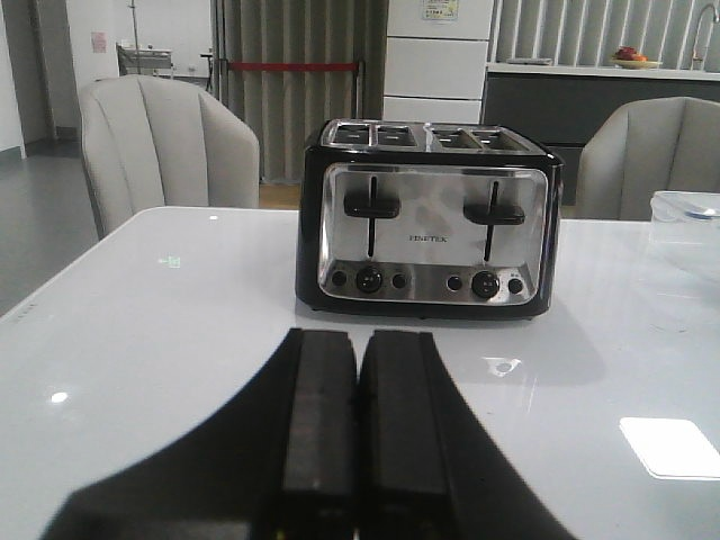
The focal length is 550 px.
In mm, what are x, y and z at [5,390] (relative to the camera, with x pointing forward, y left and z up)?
(438, 280, -115)

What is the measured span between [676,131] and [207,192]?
147.0 cm

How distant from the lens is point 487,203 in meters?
0.528

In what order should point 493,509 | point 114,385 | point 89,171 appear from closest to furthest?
1. point 493,509
2. point 114,385
3. point 89,171

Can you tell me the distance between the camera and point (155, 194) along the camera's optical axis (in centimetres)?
155.3

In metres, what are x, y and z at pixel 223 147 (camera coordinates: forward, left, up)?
(1.681, 0.418, 0.295)

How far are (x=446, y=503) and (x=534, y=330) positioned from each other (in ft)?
1.738

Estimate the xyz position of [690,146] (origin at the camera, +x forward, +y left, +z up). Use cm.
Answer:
(169.9, -100.5, 30.0)

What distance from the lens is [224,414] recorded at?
3.25 inches

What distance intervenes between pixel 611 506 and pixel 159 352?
0.377 m

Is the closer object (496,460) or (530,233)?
(496,460)

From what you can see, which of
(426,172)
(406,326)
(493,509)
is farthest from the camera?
(406,326)

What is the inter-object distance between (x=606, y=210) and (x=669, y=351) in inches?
52.29

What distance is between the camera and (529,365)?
1.655ft

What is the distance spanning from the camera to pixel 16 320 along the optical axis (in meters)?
0.547

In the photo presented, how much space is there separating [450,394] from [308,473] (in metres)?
0.030

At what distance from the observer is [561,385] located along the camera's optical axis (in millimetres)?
475

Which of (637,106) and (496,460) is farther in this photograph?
(637,106)

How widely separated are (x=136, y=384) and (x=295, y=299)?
7.83 inches

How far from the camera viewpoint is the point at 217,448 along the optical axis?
0.241 ft

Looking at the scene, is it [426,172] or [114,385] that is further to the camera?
[426,172]

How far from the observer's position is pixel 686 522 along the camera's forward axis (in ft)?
1.115

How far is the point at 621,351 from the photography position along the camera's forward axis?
53.6 cm
